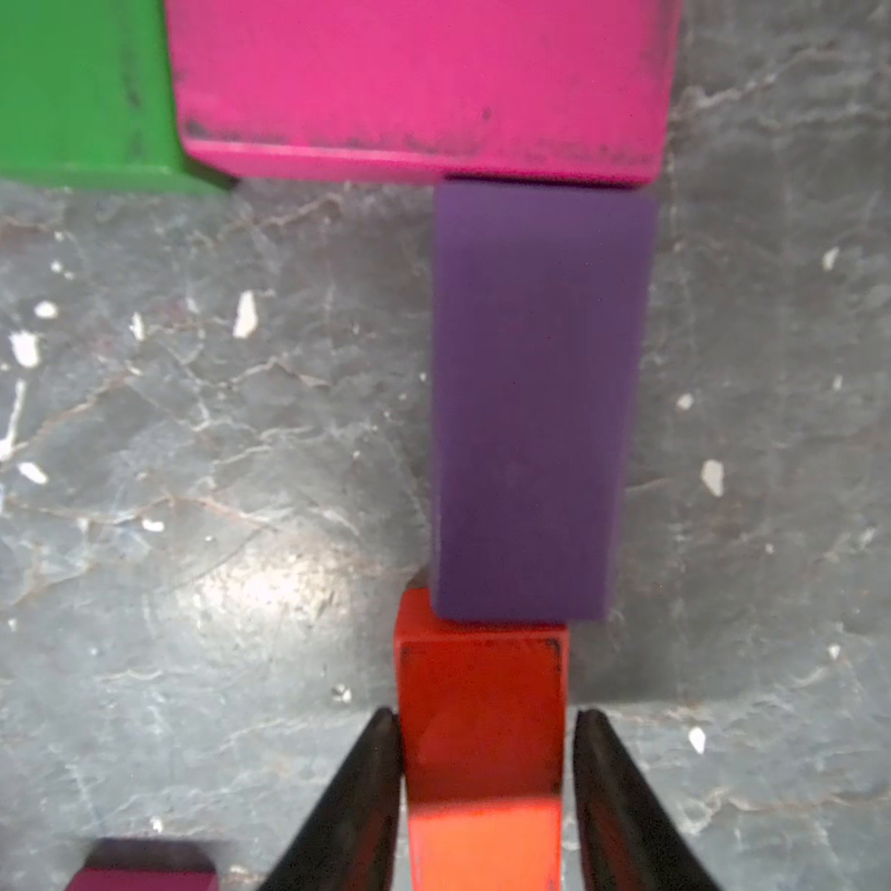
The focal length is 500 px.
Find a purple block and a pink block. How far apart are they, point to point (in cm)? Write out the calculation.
Purple block: at (543, 255), depth ≈ 6.6 cm
Pink block: at (429, 90), depth ≈ 6.0 cm
Gap across the image ≈ 2.2 cm
Depth gap = 6.6 − 6.0 = 0.6 cm
Distance = √(gap across the image² + depth gap²) = √(2.2² + 0.6²) = 2.3 cm
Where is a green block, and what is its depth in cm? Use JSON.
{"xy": [48, 76], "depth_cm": 5.9}
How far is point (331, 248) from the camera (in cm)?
7.8
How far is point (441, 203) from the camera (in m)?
0.064
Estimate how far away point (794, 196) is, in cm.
7.9
